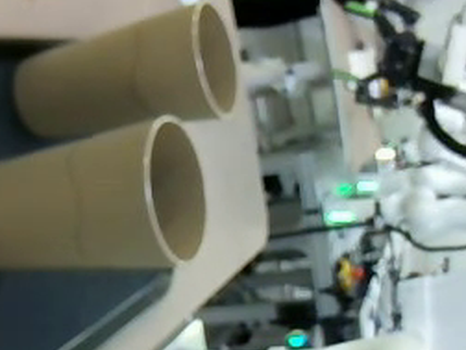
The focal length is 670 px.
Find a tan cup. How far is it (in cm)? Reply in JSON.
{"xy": [171, 62], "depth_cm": 43.5}
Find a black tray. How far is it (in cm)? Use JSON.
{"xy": [26, 325], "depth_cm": 49.5}
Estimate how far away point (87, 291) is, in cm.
58.2
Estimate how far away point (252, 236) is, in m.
1.011
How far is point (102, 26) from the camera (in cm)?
64.8
